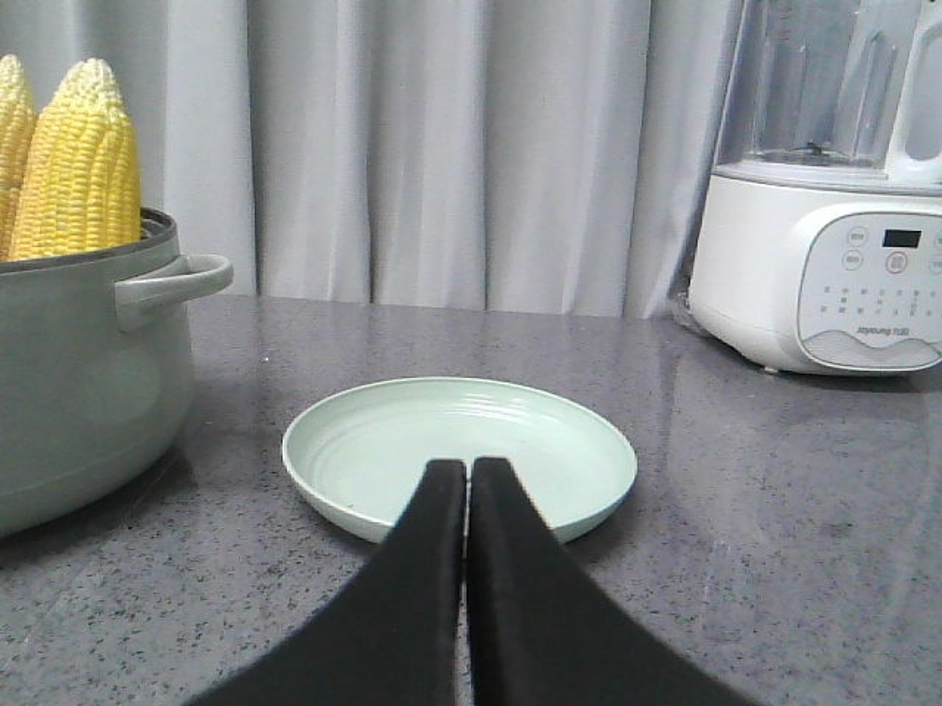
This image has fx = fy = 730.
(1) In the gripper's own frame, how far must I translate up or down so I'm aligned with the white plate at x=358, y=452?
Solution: down by 15.3 centimetres
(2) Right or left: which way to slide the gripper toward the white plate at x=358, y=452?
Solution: left
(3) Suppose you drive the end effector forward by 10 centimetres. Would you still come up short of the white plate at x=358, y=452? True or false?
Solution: true
